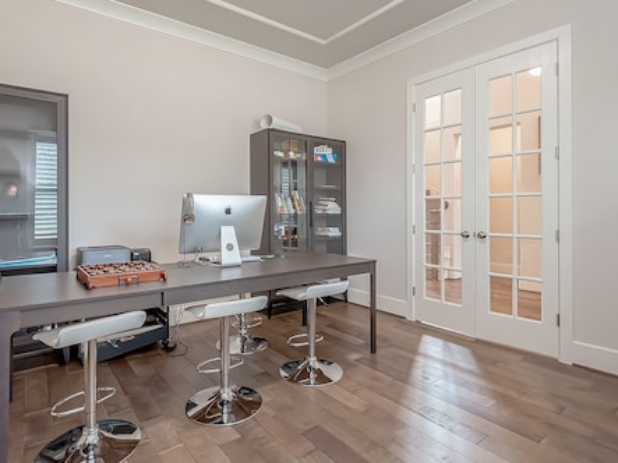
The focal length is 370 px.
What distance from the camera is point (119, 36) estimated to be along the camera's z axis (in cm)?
305

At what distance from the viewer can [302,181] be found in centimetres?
421

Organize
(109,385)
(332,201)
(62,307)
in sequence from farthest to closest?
(332,201) → (109,385) → (62,307)

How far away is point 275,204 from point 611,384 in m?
2.96

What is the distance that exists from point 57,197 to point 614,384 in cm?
400

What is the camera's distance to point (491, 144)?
3180 mm

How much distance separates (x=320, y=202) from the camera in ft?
14.5

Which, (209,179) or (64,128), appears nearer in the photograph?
(64,128)

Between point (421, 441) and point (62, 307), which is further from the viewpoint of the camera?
point (421, 441)

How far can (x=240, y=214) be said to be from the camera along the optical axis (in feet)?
7.95

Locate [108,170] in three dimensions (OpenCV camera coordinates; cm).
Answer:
(-177, -54, 306)

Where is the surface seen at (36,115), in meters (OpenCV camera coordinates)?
(-2.06, -0.88, 2.57)

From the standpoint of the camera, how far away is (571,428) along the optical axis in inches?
81.0

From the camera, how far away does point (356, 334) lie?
339 centimetres

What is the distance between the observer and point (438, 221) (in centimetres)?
361

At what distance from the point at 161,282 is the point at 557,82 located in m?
3.09

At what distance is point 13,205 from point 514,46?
406 centimetres

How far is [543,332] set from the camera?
2.99 m

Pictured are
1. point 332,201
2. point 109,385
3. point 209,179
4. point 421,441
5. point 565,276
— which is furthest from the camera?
point 332,201

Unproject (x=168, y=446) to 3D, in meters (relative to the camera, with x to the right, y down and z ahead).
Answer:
(-0.68, 1.03, 1.79)

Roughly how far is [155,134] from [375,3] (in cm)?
232

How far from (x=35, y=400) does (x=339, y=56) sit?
4.21m
